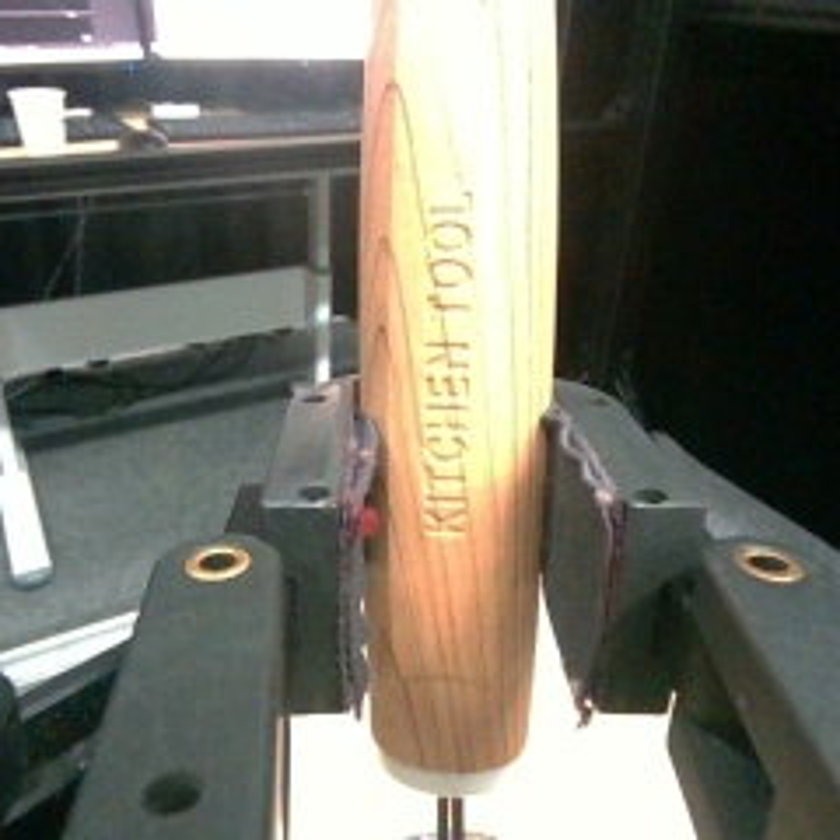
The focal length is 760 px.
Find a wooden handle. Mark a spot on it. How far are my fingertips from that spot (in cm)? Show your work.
Where the fingertips would meet: at (445, 434), depth: about 11.2 cm
Wooden handle: at (463, 64), depth: about 8.7 cm
Ahead = object depth - fingertip depth = 8.7 - 11.2 = -2.5 cm
Right of the fingertips: about 0.0 cm
Down from the fingertips: about -4.3 cm
Straight-line distance = sqrt(ahead^2 + right^2 + down^2) = sqrt((-2.5)^2 + 0.0^2 + (-4.3)^2) = 5.0 cm
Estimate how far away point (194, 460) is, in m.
1.652
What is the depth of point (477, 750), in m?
0.103
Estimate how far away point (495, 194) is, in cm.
9.0
